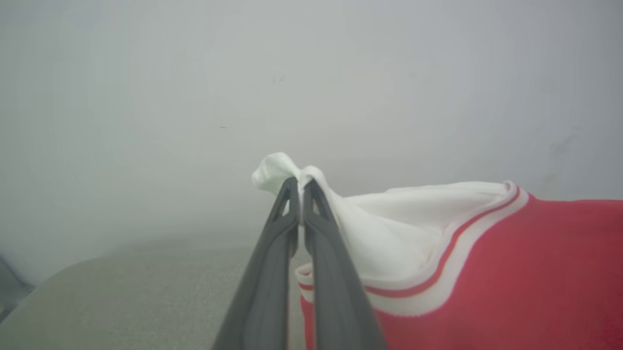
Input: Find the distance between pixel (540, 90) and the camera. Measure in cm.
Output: 40.9cm.
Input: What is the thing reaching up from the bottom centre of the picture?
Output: your gripper's two dark fingers
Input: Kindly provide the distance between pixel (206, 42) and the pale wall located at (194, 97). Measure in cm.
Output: 8.6cm.
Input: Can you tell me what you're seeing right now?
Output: My gripper's dark fingers are at a piece of red and white fabric with striped trim, above a grey-green surface and in front of a plain pale background.
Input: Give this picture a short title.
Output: Gripper with red and white cloth
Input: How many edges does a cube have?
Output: twelve
